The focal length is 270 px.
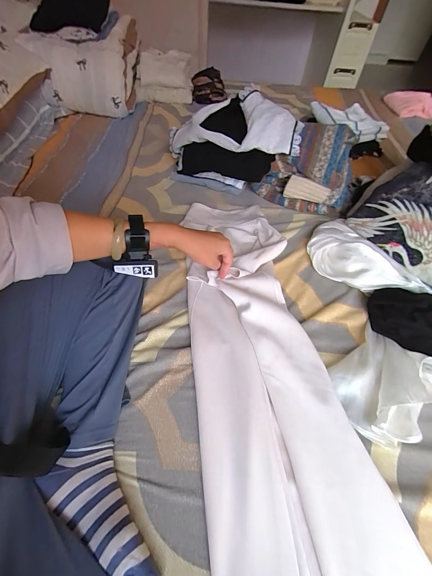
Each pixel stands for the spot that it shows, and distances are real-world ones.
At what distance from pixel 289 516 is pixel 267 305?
0.304m

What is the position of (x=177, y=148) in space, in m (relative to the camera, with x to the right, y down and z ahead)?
(-0.114, -0.418, 0.806)

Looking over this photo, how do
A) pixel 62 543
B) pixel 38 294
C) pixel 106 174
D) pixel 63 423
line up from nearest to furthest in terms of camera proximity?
pixel 62 543
pixel 63 423
pixel 38 294
pixel 106 174

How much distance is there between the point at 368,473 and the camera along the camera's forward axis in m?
0.364

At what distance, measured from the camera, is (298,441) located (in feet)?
1.298

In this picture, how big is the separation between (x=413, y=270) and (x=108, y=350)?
1.934ft

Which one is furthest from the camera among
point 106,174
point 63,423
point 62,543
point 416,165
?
point 106,174

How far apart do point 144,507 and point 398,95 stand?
1787mm

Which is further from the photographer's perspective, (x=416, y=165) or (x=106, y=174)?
(x=106, y=174)

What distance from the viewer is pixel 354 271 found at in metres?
0.575

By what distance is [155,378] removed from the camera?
46.2 centimetres

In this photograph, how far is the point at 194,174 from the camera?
2.644 ft

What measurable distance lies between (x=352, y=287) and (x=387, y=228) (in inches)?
5.81

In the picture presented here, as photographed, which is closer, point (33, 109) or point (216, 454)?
point (216, 454)

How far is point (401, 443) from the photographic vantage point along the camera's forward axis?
1.340 ft

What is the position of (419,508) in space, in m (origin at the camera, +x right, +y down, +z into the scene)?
(0.275, 0.297, 0.363)

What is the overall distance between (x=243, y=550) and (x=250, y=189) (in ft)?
2.531

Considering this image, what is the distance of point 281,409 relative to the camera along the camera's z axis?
0.421 m

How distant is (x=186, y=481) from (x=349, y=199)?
77.8 cm

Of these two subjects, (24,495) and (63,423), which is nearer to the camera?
(24,495)

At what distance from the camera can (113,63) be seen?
982mm

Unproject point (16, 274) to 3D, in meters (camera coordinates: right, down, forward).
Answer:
(-0.267, -0.018, 0.360)

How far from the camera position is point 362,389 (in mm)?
447
